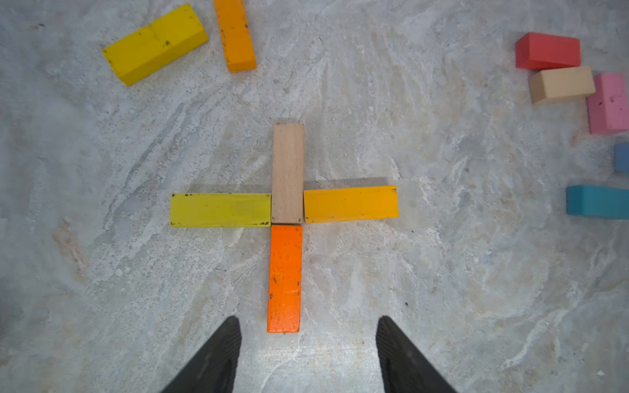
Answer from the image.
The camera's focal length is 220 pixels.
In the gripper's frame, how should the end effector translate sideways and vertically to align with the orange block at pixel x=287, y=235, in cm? left by 2.1 cm and down by 3.0 cm
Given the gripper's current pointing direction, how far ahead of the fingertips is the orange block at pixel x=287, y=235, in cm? ~10.3 cm
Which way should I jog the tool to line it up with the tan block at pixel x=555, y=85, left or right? right
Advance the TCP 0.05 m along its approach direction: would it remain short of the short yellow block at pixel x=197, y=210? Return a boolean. true
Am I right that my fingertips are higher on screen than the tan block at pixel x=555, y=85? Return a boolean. false
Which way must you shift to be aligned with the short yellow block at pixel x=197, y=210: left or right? left
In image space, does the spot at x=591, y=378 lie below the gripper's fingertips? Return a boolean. true
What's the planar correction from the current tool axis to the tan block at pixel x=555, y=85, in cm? right by 26.4 cm and up by 8.5 cm
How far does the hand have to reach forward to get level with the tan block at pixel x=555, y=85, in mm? ~201 mm
